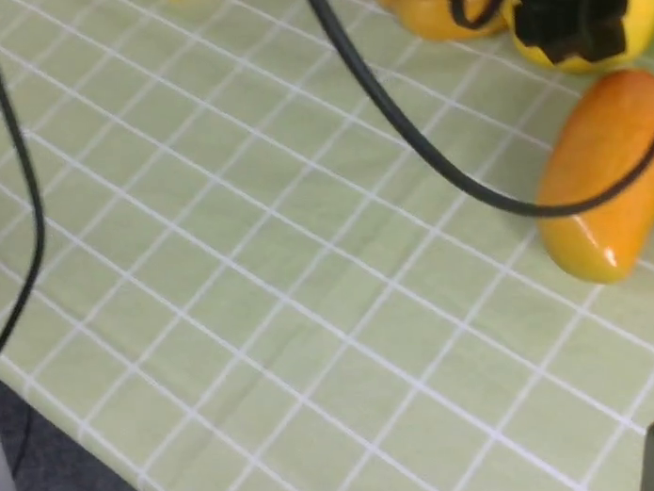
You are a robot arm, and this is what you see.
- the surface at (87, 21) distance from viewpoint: 65.3 cm
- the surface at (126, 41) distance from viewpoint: 62.9 cm
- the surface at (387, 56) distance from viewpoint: 55.6 cm
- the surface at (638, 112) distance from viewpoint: 41.4 cm
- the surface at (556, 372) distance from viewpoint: 41.8 cm
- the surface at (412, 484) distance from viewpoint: 41.1 cm
